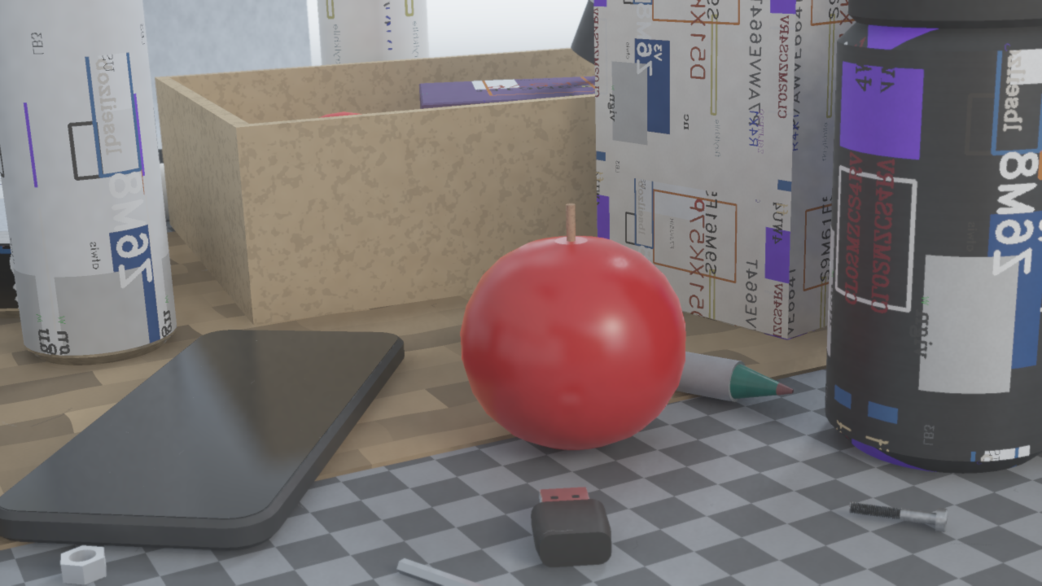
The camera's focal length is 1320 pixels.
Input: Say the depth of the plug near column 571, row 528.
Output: 30.7 cm
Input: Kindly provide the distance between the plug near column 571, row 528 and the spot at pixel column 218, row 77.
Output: 42.4 cm
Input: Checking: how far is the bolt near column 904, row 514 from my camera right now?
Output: 32.1 cm
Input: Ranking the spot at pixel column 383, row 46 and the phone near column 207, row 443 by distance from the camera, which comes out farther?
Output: the spot at pixel column 383, row 46
